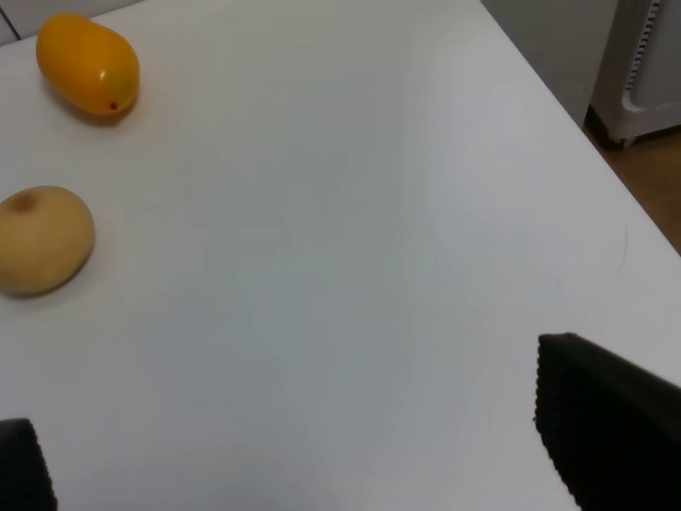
how far away is the point at (x=640, y=146) from the camera in this shot
(in cm)

146.4

Say the depth of the point at (x=384, y=485). (in cm)

32.4

Looking at this photo, what's the depth of the point at (x=46, y=46)? (in cm)

50.6

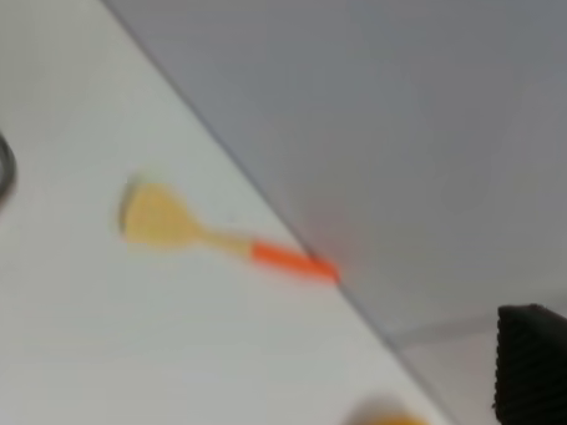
how far away is the point at (x=428, y=175) from the camera in this shot
(in cm)

50.9

Say the depth of the point at (x=388, y=202). (in cm)

54.7

Looking at this photo, what's the depth of the point at (x=491, y=71)? (in cm)

43.5

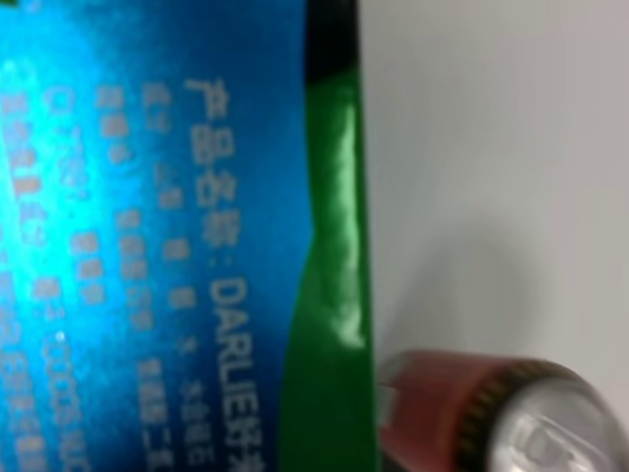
how far away is the point at (x=498, y=171) from the camera in this shot
(in cm)

34.0

Say the depth of the point at (x=535, y=156). (in cm)

34.5

Looking at this photo, what's the depth of the point at (x=480, y=471)? (in cm)

20.5

